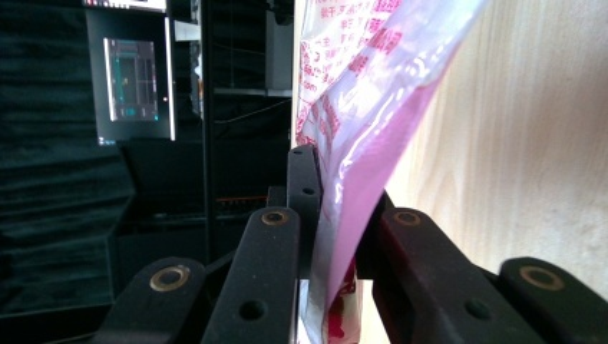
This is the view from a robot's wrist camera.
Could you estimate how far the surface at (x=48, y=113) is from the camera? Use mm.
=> Approximately 2099 mm.
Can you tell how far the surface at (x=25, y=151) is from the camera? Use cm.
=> Approximately 211.6 cm.
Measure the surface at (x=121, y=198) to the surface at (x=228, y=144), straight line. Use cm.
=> Approximately 110.7 cm.
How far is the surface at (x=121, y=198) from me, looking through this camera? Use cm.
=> Approximately 230.4 cm.
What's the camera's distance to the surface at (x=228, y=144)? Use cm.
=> Approximately 181.2 cm.
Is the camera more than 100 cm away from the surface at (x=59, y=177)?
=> Yes.
